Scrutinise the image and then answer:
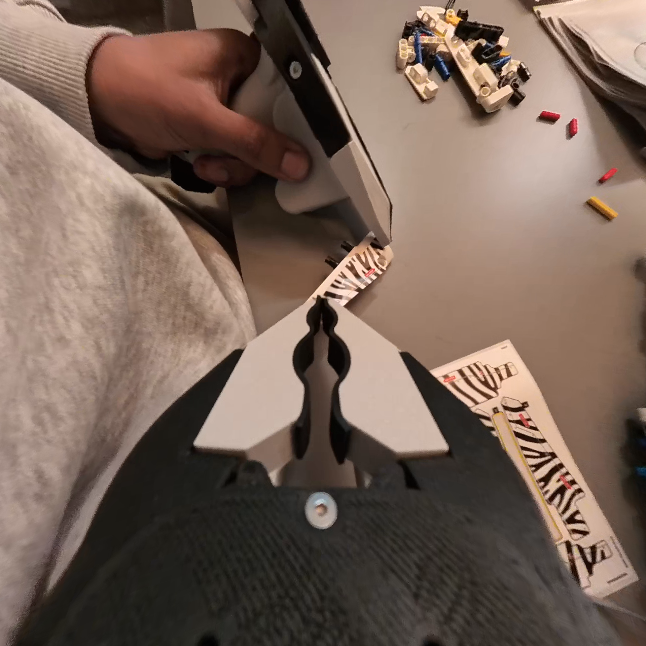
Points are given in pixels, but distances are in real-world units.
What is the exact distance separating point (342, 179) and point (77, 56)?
5.32 inches

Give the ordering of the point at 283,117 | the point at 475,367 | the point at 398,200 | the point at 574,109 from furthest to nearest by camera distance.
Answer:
the point at 574,109
the point at 398,200
the point at 475,367
the point at 283,117

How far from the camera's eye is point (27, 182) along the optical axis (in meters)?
0.086

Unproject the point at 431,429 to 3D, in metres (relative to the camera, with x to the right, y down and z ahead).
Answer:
(0.027, 0.027, 0.069)

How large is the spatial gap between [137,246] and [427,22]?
1.081ft

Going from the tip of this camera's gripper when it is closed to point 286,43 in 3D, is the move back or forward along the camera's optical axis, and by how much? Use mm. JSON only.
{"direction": "back", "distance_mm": 37}

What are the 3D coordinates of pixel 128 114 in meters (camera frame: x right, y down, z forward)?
(-0.101, -0.108, 0.141)

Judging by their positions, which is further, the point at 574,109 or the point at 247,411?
the point at 574,109

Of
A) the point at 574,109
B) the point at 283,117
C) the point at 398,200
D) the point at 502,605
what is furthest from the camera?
the point at 574,109

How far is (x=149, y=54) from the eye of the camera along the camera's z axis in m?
0.133

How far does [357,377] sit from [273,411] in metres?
0.028

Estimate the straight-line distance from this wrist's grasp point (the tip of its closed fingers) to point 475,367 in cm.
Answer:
11.3

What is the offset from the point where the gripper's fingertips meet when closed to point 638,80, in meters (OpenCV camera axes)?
(0.252, -0.179, 0.064)

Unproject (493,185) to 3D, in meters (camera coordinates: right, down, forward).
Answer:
(0.136, -0.109, 0.216)

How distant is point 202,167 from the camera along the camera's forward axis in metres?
0.168

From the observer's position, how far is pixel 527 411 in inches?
6.80

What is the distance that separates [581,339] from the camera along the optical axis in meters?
0.187

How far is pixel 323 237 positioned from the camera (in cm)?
19.7

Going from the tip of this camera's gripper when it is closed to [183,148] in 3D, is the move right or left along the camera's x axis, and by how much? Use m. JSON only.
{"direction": "left", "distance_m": 0.083}

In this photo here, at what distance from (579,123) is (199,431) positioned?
0.364m

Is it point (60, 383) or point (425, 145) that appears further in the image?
point (425, 145)

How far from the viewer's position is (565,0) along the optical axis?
273 mm

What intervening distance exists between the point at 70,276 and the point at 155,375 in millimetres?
42

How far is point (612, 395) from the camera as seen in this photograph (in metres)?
0.178

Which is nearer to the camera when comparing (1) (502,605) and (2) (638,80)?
(1) (502,605)

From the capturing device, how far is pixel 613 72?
0.235 m

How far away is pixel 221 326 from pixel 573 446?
22.1 cm
